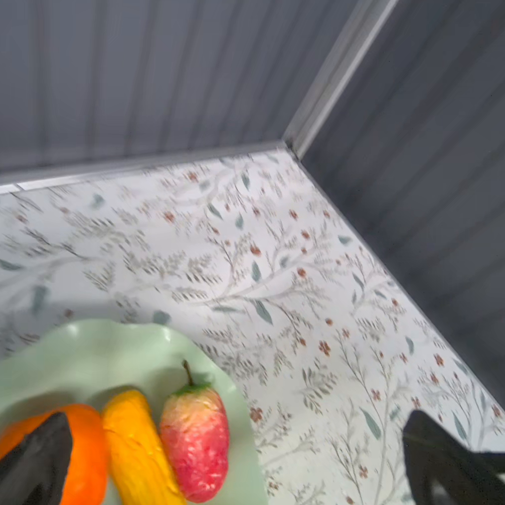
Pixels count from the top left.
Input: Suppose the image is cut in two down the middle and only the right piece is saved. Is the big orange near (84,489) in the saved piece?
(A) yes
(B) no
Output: B
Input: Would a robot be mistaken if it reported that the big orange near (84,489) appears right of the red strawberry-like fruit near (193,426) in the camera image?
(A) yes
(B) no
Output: A
